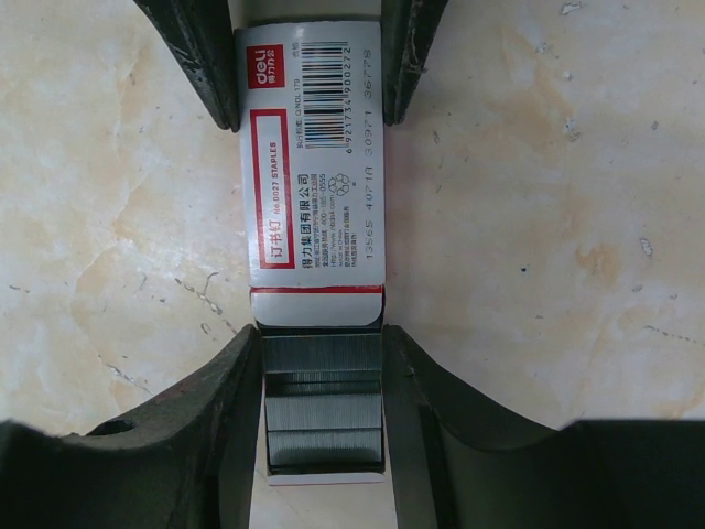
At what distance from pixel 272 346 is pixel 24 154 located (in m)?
0.092

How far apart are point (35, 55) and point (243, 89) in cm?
6.3

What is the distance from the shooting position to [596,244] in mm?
143

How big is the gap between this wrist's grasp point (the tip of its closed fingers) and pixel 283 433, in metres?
0.035

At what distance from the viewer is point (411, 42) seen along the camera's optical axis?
98 mm

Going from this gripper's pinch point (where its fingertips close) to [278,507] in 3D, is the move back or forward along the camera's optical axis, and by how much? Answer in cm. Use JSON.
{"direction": "forward", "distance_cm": 2.2}

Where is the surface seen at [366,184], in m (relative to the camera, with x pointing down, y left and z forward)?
(-0.021, -0.004, 0.126)

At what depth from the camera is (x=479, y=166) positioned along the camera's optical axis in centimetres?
13.7

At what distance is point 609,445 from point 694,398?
15.9cm

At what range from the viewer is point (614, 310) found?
0.149 metres

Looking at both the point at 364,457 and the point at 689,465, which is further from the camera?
the point at 364,457

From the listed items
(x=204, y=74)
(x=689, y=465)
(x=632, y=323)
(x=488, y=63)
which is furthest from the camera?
(x=632, y=323)

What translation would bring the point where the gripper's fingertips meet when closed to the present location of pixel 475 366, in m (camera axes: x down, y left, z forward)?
(0.011, -0.047, 0.006)

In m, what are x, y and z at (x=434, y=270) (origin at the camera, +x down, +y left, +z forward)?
(0.002, -0.025, 0.146)

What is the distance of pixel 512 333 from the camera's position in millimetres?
151

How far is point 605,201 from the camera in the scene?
140 millimetres

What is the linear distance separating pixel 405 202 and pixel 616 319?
0.250 feet

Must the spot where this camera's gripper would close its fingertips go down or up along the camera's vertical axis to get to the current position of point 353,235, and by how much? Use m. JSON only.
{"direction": "up", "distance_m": 0.029}

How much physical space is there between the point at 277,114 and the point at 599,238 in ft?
0.328

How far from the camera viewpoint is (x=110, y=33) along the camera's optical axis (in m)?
0.127

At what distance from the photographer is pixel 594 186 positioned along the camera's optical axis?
13.9 centimetres

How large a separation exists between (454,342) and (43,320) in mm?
133

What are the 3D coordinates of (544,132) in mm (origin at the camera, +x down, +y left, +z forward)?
(-37, -54, 134)

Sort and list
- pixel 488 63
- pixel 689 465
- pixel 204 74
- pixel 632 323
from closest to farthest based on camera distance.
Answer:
pixel 689 465 < pixel 204 74 < pixel 488 63 < pixel 632 323

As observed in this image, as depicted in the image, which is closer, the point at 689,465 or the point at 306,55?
the point at 689,465

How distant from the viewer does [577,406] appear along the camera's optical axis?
15.9 cm

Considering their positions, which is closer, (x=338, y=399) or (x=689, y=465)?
(x=689, y=465)
